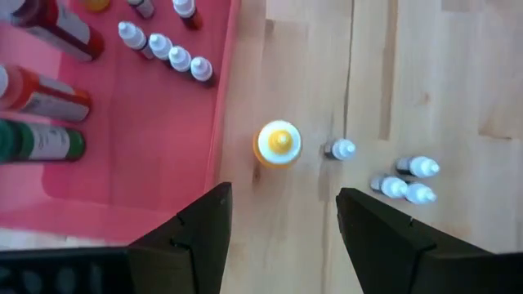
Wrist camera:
The distance from the fingertips to the green-capped bottle at x=33, y=142 is 8 inches.
Horizontally, the pink tray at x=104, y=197 is offset from the gripper to the left.
The distance from the camera to the pink tray is 10 inches.
